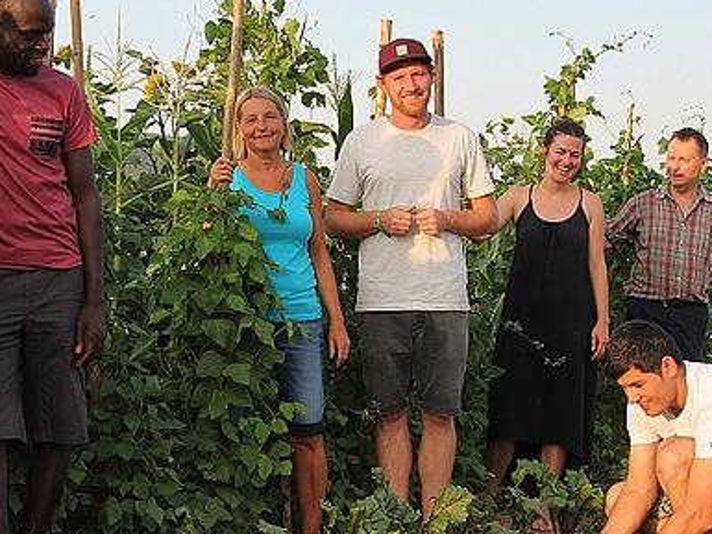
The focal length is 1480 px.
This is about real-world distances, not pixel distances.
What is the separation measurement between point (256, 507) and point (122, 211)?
4.07ft

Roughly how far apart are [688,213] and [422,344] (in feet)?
6.35

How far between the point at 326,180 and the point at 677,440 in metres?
2.13

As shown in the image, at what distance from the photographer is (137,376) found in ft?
16.8

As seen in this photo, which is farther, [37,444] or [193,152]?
[193,152]

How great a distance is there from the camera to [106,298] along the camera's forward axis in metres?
4.96

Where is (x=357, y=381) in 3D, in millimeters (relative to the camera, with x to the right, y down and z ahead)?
(8, 478, 6142)

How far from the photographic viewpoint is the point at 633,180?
8.25 metres

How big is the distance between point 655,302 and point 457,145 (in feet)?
5.53

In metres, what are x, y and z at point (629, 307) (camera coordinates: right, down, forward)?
(1.33, 0.20, 7.12)

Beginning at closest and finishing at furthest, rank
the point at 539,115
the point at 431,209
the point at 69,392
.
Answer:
1. the point at 69,392
2. the point at 431,209
3. the point at 539,115

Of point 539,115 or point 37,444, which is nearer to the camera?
point 37,444

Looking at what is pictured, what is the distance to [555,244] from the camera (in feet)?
20.9

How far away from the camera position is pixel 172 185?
573 cm

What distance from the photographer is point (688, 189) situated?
6989mm

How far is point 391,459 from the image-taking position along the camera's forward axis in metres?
5.73

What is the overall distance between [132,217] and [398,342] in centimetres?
113

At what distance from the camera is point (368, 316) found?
5.67 meters

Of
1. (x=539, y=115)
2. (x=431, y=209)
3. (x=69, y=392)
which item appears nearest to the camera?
(x=69, y=392)

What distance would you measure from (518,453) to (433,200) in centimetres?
159

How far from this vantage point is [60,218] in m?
4.39

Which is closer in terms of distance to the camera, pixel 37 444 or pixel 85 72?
pixel 37 444

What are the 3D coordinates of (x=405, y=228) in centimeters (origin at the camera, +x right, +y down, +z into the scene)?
(19, -15, 555)
